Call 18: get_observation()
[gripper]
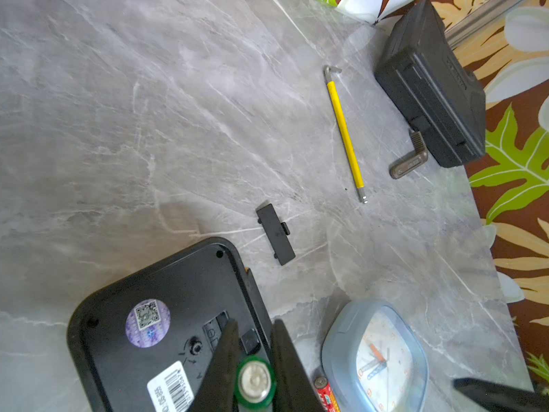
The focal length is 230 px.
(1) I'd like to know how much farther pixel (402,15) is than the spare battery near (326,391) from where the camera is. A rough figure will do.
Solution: Around 28 centimetres.
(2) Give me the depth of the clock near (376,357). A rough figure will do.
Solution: Around 22 centimetres.
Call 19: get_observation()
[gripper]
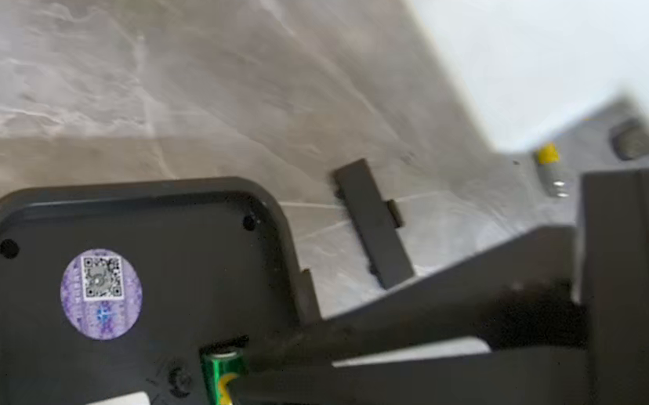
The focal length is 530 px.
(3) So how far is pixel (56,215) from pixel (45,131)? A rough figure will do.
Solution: Around 6 centimetres.
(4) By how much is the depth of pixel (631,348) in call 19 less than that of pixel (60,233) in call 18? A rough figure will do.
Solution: 4 centimetres.
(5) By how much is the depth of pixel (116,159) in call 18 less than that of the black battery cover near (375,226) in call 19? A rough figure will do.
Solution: 9 centimetres.
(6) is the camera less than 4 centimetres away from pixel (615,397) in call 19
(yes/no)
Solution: No.
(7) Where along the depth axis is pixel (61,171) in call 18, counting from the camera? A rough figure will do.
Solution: Around 14 centimetres.
